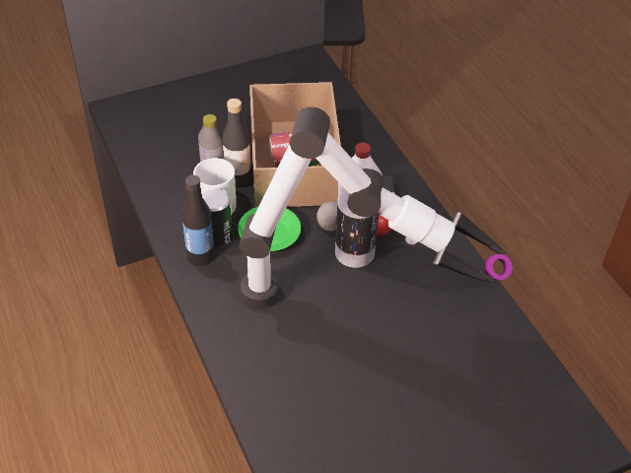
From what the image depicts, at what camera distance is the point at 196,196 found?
6.193ft

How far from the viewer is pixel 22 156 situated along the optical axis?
3.185 meters

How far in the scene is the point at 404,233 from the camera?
1.736 meters

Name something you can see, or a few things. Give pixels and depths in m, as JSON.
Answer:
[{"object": "ball", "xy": [327, 216], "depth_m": 2.054}]

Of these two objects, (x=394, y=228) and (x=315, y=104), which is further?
(x=315, y=104)

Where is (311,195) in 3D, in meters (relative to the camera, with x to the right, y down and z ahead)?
(-0.010, -0.093, 2.129)

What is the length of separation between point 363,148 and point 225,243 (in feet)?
1.369

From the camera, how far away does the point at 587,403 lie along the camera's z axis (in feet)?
5.933

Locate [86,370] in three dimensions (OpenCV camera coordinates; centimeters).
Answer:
(-64.0, 37.3, 260.5)

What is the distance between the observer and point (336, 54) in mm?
3608

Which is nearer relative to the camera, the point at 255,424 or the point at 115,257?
the point at 255,424

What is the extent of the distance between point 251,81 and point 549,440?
1.223m

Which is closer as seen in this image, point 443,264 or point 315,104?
point 443,264

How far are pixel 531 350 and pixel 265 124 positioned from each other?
2.894 feet

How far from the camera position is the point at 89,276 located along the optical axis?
2.833m

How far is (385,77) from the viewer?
3519 millimetres

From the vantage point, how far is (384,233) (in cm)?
206.2

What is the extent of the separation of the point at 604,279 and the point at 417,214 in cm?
135.9
